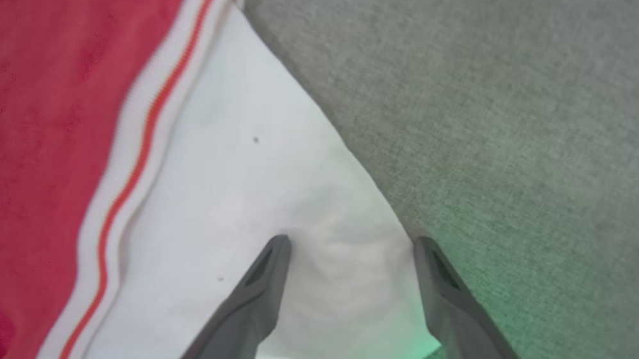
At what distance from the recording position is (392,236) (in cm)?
9.8

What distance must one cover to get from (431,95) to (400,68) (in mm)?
13

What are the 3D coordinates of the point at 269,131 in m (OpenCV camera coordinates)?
(-0.016, -0.015, 0.103)

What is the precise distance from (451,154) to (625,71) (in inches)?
2.46

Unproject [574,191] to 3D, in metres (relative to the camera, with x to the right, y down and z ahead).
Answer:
(0.081, 0.004, 0.091)

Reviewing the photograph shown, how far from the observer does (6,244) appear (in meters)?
0.113

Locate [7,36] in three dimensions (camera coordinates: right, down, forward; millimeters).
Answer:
(-106, -49, 111)

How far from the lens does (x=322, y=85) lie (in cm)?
10.3

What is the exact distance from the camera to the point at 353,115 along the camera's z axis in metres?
0.101

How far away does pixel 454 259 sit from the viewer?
0.315ft

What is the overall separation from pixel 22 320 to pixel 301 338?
9.8cm

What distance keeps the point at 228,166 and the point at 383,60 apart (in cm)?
6.1

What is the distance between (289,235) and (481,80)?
0.259ft

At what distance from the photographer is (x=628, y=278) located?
0.089 metres

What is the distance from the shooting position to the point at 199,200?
10.6 centimetres

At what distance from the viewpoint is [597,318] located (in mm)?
90

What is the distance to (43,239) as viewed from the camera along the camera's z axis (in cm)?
11.1

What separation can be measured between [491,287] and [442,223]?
2.6cm
